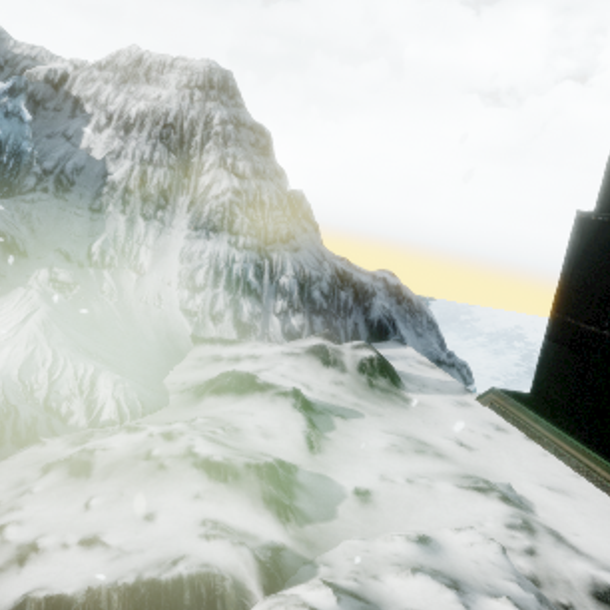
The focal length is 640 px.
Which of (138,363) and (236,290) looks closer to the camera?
(138,363)

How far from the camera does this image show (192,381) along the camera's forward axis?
851cm

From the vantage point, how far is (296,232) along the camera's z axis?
40.7 ft

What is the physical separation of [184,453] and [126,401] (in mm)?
2170

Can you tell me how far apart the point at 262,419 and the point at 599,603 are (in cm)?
326

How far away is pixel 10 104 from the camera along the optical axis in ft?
37.6

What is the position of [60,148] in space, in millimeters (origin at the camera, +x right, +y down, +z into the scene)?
(-4865, -3107, 11903)

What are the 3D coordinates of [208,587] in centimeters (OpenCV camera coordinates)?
(-64, 176, 415)

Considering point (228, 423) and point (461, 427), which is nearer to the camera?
point (228, 423)

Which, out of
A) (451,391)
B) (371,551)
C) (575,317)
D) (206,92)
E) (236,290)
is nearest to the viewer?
(371,551)

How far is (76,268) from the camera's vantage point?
32.3ft

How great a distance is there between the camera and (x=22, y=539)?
4.69 metres

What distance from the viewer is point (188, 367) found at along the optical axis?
29.9 ft

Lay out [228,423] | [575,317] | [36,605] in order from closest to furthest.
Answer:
[36,605], [228,423], [575,317]

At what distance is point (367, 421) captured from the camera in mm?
7745

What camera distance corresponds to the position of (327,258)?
41.9 feet

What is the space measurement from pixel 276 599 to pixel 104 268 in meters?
7.19

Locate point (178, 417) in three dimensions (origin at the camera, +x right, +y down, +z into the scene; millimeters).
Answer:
(-1477, 1261, 7261)

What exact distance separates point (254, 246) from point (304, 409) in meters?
4.56

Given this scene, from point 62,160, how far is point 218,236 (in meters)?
3.56

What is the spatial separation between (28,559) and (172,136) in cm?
889

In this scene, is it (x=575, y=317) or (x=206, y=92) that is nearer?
(x=575, y=317)

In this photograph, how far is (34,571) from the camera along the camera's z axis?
4.40 meters
